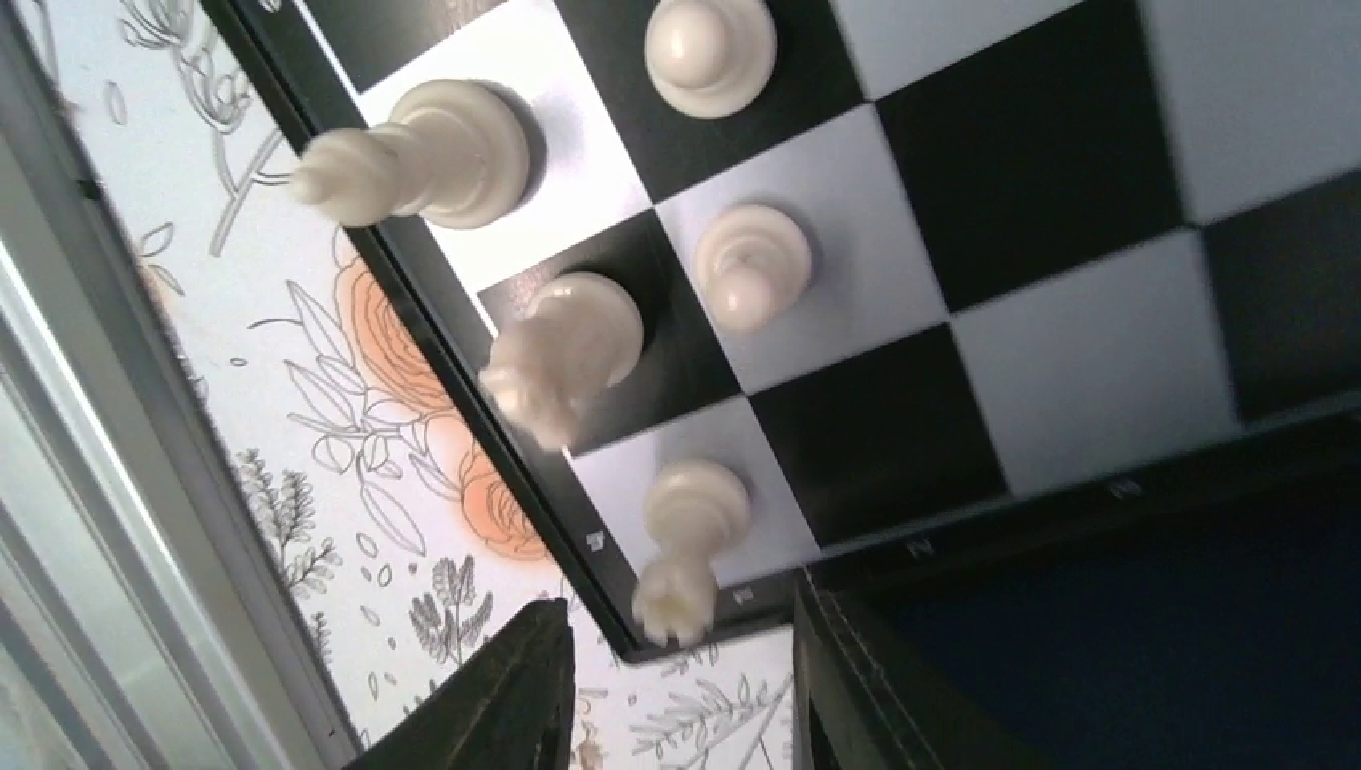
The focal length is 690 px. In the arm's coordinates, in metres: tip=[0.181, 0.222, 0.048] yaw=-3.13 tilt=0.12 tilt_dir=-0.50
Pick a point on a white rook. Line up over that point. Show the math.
White rook: pixel (692, 538)
Spot straight below the gripper: (697, 633)
Error right in the image: about -0.003 m
Error up in the image: about 0.005 m
Image right, in the arm's axes = (cos(yaw), sin(yaw)) = (cos(-3.13), sin(-3.13)) = (-1.000, -0.012)
Image up, in the arm's axes = (-sin(yaw), cos(yaw)) = (0.012, -1.000)
Move = error right * image right + error up * image up = -0.003 * (-1.000, -0.012) + 0.005 * (0.012, -1.000) = (0.003, -0.005) m
New position = tip + move = (0.181, 0.222) + (0.003, -0.005) = (0.184, 0.217) m
Length of the move = sqrt(0.003^2 + (-0.005)^2) = 0.006 m
Already lined up (within 0.02 m)? 0.006 < 0.02, so yes
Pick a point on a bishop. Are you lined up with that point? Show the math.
Bishop: pixel (418, 162)
Spot straight below the gripper: (697, 633)
Error right in the image: about -0.031 m
Error up in the image: about 0.062 m
Image right, in the arm's axes = (cos(yaw), sin(yaw)) = (cos(-3.13), sin(-3.13)) = (-1.000, -0.012)
Image up, in the arm's axes = (-sin(yaw), cos(yaw)) = (0.012, -1.000)
Move = error right * image right + error up * image up = -0.031 * (-1.000, -0.012) + 0.062 * (0.012, -1.000) = (0.032, -0.062) m
New position = tip + move = (0.181, 0.222) + (0.032, -0.062) = (0.213, 0.160) m
Length of the move = sqrt(0.032^2 + (-0.062)^2) = 0.070 m
Lined up (within 0.02 m)? 0.070 >= 0.02, so no
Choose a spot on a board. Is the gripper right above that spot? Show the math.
Board: pixel (1090, 369)
Spot straight below the gripper: (697, 633)
Error right in the image: about 0.054 m
Error up in the image: about 0.031 m
Image right, in the arm's axes = (cos(yaw), sin(yaw)) = (cos(-3.13), sin(-3.13)) = (-1.000, -0.012)
Image up, in the arm's axes = (-sin(yaw), cos(yaw)) = (0.012, -1.000)
Move = error right * image right + error up * image up = 0.054 * (-1.000, -0.012) + 0.031 * (0.012, -1.000) = (-0.054, -0.032) m
New position = tip + move = (0.181, 0.222) + (-0.054, -0.032) = (0.127, 0.190) m
Length of the move = sqrt((-0.054)^2 + (-0.032)^2) = 0.063 m
Lined up (within 0.02 m)? 0.063 >= 0.02, so no
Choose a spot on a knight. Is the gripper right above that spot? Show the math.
Knight: pixel (560, 347)
Spot straight below the gripper: (697, 633)
Error right in the image: about -0.017 m
Error up in the image: about 0.040 m
Image right, in the arm's axes = (cos(yaw), sin(yaw)) = (cos(-3.13), sin(-3.13)) = (-1.000, -0.012)
Image up, in the arm's axes = (-sin(yaw), cos(yaw)) = (0.012, -1.000)
Move = error right * image right + error up * image up = -0.017 * (-1.000, -0.012) + 0.040 * (0.012, -1.000) = (0.017, -0.040) m
New position = tip + move = (0.181, 0.222) + (0.017, -0.040) = (0.198, 0.182) m
Length of the move = sqrt(0.017^2 + (-0.040)^2) = 0.043 m
Lined up (within 0.02 m)? 0.043 >= 0.02, so no
